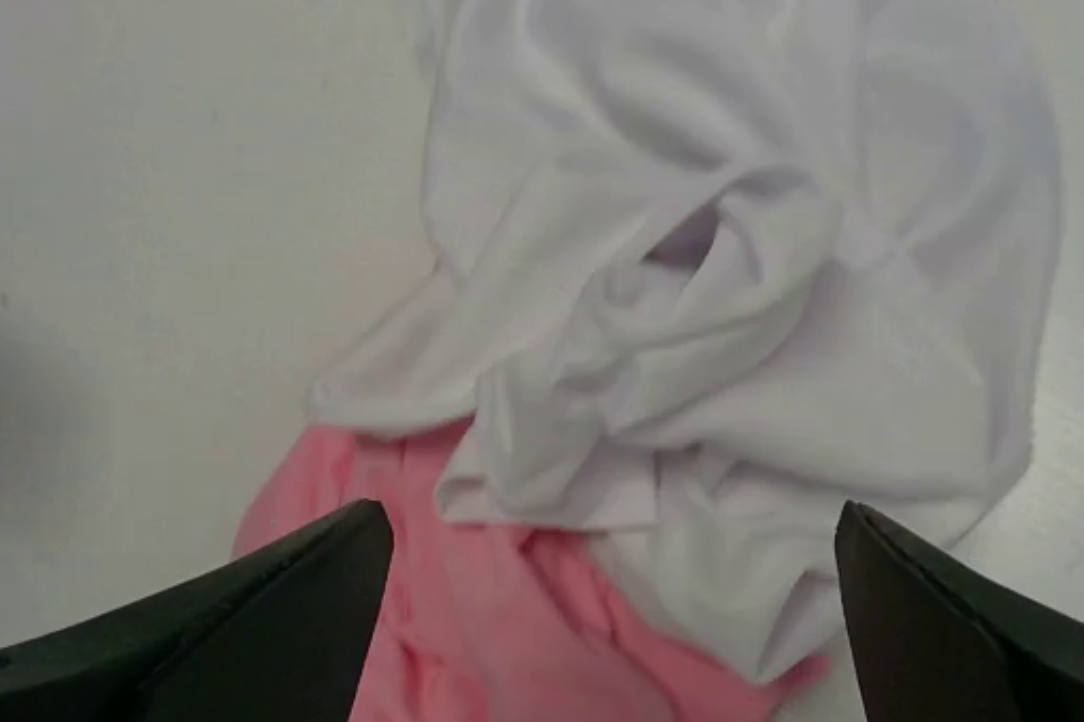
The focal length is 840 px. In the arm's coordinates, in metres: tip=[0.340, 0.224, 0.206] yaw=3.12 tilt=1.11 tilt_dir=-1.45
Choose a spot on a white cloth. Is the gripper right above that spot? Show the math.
White cloth: pixel (742, 184)
Where the gripper would land: (717, 555)
Error right in the picture ≈ 0.012 m
Error up in the picture ≈ 0.108 m
Picture right, in the arm's axes = (cos(yaw), sin(yaw)) = (cos(3.12), sin(3.12)) = (-1.000, 0.022)
Picture up, in the arm's axes = (-sin(yaw), cos(yaw)) = (-0.022, -1.000)
Move = error right · picture right + error up · picture up = 0.012 · (-1.000, 0.022) + 0.108 · (-0.022, -1.000) = (-0.014, -0.108) m
Target = tip + move = (0.340, 0.224) + (-0.014, -0.108) = (0.326, 0.116) m
Distance to move = √((-0.014)² + (-0.108)²) = 0.109 m
Lined up (within 0.02 m)? 0.109 ≥ 0.02, so no
